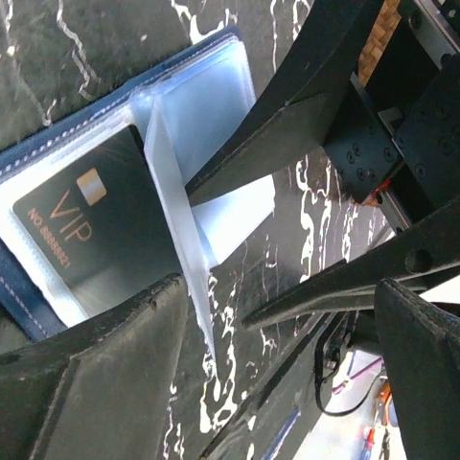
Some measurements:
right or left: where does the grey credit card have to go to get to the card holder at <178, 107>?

right

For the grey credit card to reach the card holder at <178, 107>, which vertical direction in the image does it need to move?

up

